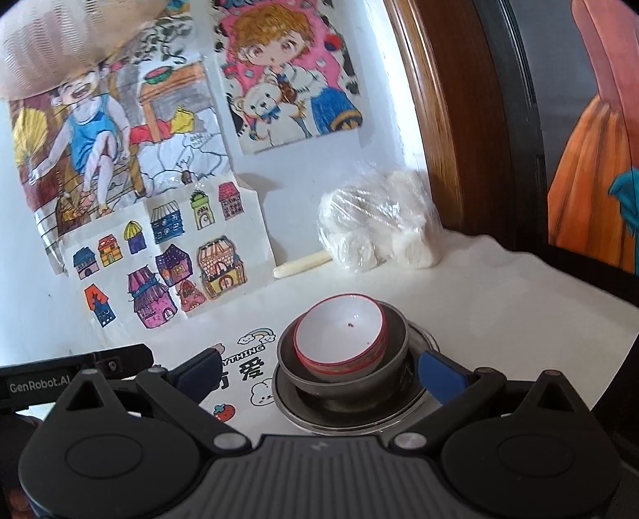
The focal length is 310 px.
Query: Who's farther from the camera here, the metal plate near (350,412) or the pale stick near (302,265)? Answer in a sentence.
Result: The pale stick lies farther out.
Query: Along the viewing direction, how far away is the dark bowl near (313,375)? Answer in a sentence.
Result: The depth is 25.4 centimeters.
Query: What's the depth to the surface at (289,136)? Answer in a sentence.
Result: It's roughly 52.5 centimeters from the lens.
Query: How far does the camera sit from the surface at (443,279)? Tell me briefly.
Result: Somewhere near 43.4 centimeters.
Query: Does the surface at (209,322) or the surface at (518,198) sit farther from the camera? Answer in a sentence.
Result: That would be the surface at (518,198).
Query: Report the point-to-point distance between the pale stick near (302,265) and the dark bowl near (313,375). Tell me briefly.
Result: About 32.6 centimeters, straight-line.
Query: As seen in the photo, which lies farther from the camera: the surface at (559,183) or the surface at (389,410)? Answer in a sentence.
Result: It's the surface at (559,183).
